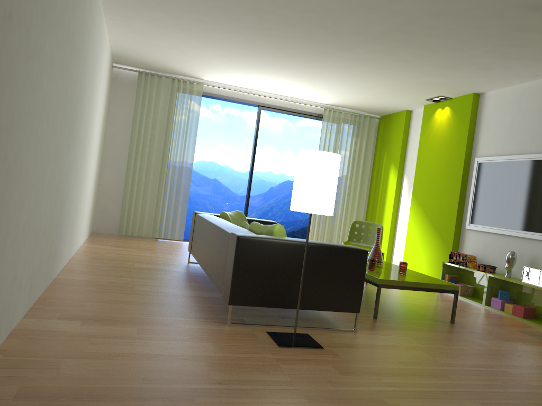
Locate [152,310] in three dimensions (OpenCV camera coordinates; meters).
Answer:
(-0.85, 0.77, 3.35)

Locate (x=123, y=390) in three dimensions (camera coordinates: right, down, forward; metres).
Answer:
(-0.64, 0.81, 2.04)

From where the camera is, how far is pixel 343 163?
8278 millimetres

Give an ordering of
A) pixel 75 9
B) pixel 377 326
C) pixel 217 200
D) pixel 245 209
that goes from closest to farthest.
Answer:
pixel 75 9 < pixel 377 326 < pixel 245 209 < pixel 217 200

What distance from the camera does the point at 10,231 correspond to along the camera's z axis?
2.27 m

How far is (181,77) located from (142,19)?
2.50 meters

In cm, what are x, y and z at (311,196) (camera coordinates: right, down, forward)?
(25, -4, 293)

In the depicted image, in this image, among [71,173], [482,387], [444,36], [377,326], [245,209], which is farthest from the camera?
[245,209]

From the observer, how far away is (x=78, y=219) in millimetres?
5183

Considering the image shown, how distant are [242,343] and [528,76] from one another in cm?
451

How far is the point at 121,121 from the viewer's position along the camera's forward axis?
7356 mm

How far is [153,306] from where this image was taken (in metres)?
3.45

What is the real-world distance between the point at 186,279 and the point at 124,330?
1.80 meters

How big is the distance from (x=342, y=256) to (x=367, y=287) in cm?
234

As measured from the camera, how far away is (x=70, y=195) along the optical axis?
4.27m

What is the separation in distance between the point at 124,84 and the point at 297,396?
6.31 m

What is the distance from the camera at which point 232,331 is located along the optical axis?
311 cm

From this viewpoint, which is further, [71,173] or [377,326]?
[71,173]

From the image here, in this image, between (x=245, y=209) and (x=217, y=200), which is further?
(x=217, y=200)

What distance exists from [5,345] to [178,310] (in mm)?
1282

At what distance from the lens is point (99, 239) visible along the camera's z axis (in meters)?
6.66

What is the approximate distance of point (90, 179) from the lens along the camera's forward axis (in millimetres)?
5996

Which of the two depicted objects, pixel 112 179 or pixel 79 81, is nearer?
pixel 79 81
